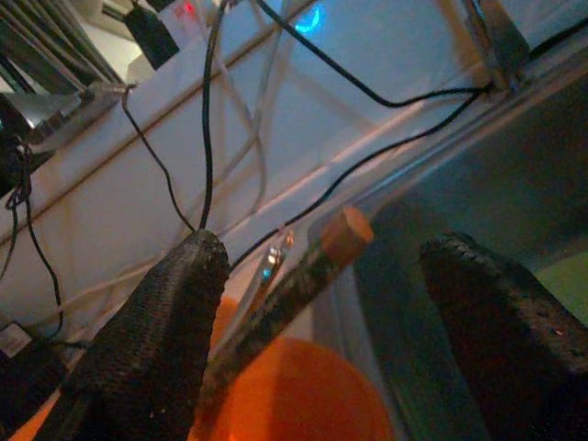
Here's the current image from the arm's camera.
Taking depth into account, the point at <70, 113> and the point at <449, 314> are 42.5 centimeters apart.
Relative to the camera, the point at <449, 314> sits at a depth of 8.8 centimeters.
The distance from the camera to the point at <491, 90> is 38.8 centimeters.
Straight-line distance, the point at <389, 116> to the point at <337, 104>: 6.1 centimeters.
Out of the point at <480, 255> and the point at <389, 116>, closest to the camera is the point at <480, 255>.
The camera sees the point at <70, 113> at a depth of 38.6 centimeters.
